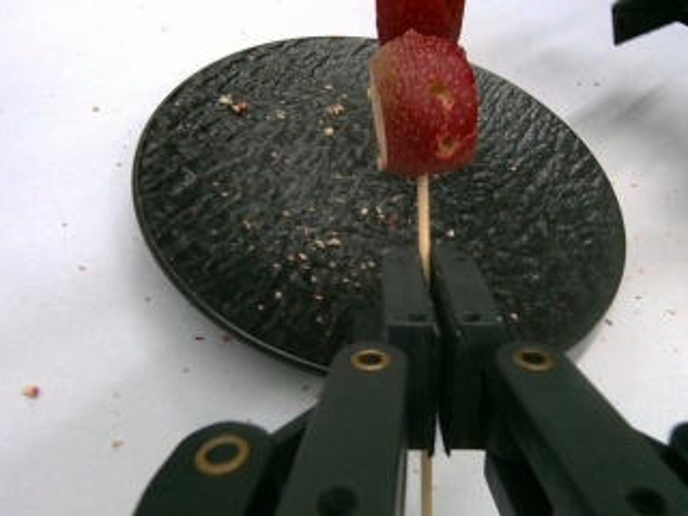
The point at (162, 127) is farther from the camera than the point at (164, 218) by 1 in.
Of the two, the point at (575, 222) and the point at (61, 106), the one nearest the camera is the point at (575, 222).
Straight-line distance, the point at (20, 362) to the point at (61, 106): 5 in.
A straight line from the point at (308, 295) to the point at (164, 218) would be 2 in long.
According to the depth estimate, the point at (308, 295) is 7 in from the camera.
